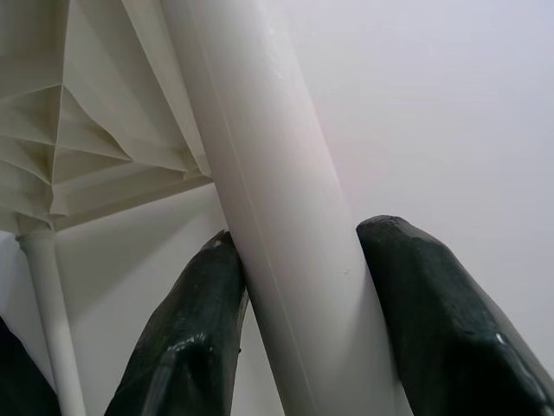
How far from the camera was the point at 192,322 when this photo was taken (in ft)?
0.200

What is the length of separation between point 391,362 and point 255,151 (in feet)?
0.172

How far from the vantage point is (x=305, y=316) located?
0.073m

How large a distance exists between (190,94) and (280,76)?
0.022 m

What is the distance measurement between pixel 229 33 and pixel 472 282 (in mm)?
69

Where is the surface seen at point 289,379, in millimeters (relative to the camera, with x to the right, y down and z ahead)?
(3, 37, 75)

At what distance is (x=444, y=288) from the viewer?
61mm

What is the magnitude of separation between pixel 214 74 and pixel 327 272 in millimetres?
49

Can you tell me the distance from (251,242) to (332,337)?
2.6 cm

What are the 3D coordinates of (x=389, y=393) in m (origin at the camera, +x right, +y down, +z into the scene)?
(0.023, 0.038, 0.069)

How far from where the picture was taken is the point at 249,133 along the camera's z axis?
0.076 meters

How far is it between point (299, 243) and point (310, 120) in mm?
28

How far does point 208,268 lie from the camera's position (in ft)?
0.234

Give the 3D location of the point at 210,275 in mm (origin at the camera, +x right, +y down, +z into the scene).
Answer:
(-13, 14, 70)

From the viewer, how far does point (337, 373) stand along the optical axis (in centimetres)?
7.2

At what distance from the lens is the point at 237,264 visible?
0.077 metres

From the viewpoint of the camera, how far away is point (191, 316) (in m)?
0.062

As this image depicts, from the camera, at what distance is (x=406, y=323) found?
65mm
